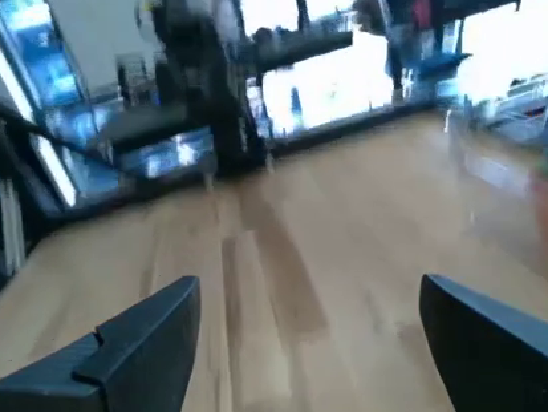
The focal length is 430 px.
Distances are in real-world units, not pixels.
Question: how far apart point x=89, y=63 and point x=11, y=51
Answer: 0.568 m

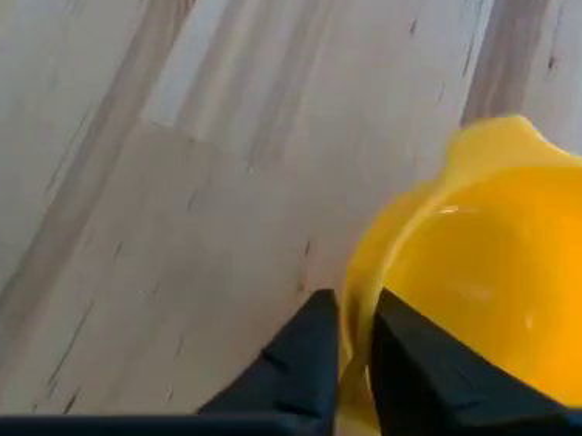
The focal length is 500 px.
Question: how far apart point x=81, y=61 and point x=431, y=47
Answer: 0.105 m

